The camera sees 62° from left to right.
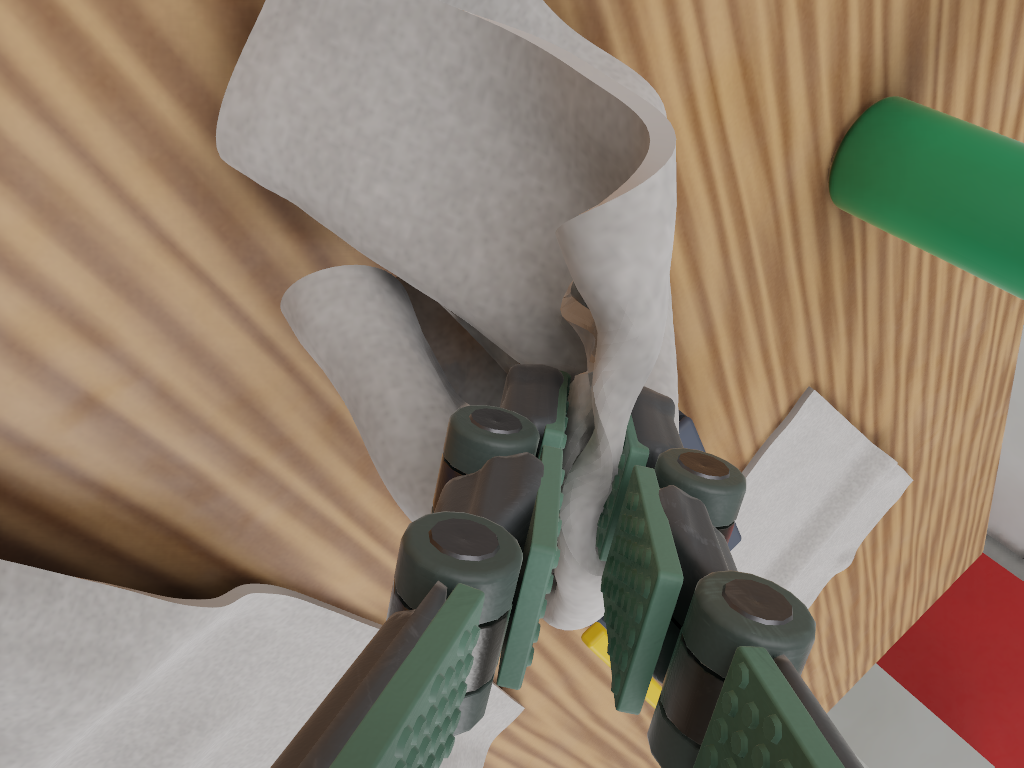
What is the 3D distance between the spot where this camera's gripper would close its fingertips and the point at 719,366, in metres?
0.304

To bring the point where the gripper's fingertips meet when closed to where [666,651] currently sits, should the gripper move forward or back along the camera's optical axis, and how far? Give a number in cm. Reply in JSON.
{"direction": "back", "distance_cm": 4.2}

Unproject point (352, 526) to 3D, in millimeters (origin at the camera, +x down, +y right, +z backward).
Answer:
(58, -65, -350)

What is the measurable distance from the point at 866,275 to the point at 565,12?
11.79 inches

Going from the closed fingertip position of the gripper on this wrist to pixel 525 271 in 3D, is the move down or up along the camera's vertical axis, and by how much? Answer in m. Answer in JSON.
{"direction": "up", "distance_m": 0.041}

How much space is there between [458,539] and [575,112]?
0.096 meters

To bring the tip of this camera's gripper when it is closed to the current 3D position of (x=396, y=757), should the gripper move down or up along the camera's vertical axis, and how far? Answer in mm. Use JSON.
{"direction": "down", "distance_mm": 19}

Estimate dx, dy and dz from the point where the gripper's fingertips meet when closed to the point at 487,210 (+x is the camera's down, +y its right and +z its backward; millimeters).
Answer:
(-54, -19, -20)

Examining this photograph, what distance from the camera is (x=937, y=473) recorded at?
80.8 cm

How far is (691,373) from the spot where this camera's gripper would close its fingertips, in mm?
286

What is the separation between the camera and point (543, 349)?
191mm

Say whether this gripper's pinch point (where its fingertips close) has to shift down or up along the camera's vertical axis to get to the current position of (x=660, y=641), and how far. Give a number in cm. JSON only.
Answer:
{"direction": "down", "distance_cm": 1.9}

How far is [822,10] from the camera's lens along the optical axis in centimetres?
34.9

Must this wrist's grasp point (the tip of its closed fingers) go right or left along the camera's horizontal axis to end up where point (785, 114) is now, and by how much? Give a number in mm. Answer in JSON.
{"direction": "right", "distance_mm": 105}

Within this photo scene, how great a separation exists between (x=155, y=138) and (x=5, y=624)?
0.136 m

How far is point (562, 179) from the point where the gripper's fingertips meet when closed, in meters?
0.060

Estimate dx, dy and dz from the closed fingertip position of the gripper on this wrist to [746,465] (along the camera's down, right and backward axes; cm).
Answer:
(3.6, 13.6, -37.6)

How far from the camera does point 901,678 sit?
2264 millimetres

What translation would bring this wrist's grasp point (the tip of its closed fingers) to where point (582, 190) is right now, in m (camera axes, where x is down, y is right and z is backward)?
(-0.056, 0.001, -0.009)

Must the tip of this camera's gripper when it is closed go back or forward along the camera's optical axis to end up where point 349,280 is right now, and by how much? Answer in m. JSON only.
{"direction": "forward", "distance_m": 0.036}
